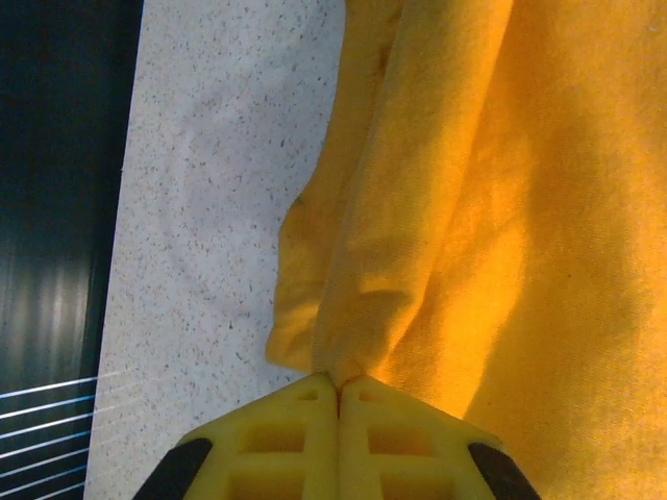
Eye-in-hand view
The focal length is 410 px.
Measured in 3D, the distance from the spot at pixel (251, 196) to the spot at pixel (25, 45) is 22 cm.
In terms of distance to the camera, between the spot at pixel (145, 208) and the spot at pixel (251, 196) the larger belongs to the spot at pixel (145, 208).
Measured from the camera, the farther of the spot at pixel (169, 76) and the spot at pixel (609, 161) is the spot at pixel (169, 76).
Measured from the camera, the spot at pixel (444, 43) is 11 cm away.
